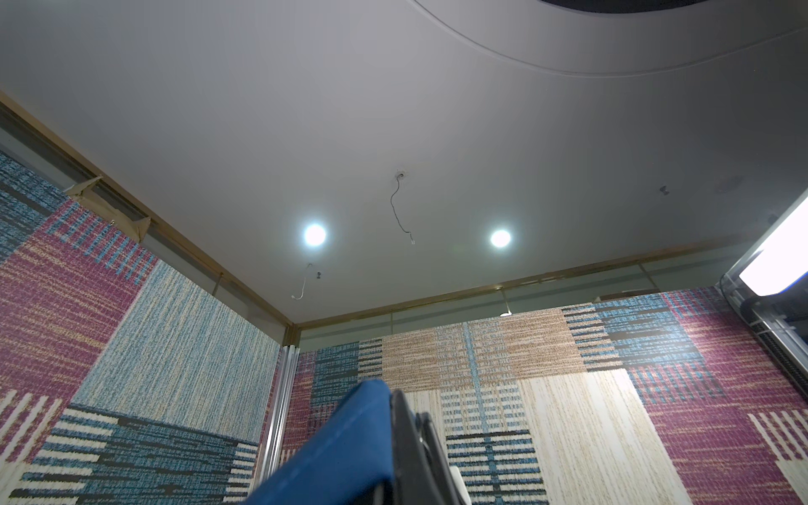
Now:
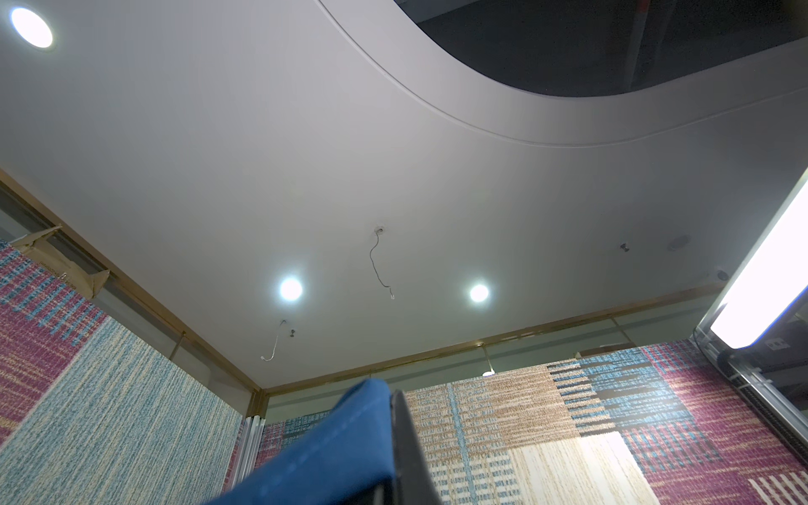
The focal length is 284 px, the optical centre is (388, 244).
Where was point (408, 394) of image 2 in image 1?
[426, 332]
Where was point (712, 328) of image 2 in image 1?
[741, 276]
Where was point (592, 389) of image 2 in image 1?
[605, 331]
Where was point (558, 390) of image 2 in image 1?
[570, 331]
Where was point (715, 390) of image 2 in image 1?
[732, 335]
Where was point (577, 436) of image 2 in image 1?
[584, 371]
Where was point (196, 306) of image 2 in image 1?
[229, 250]
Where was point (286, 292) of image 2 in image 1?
[311, 237]
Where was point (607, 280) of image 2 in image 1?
[639, 226]
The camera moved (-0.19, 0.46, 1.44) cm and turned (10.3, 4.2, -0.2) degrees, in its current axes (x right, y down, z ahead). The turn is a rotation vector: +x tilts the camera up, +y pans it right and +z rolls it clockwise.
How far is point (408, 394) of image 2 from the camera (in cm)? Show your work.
In image 1: (426, 332)
Lens distortion: small, but non-square pixels can throw off triangulation
Depth: about 64.9 cm
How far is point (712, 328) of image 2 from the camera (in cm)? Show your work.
In image 1: (741, 276)
Lens distortion: small
With the camera's turn undone = (741, 276) rotated by (-10.3, -4.2, 0.2) degrees = (703, 326)
Disparity in x = 703 - 712 = -9 px, too small to triangulate
Depth: about 52.8 cm
